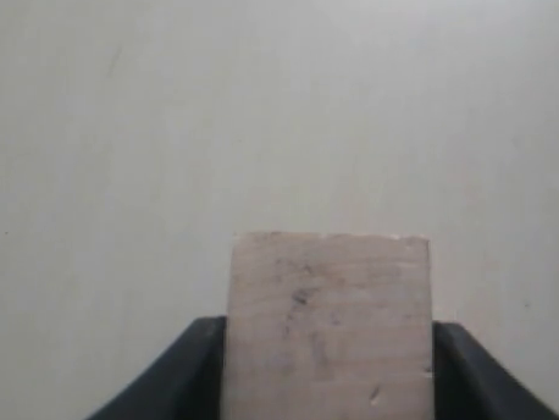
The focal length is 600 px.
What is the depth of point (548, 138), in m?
0.412
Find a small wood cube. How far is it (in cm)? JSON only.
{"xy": [327, 351], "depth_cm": 10.1}
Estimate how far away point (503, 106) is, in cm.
42.7
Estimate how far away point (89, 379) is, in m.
0.389
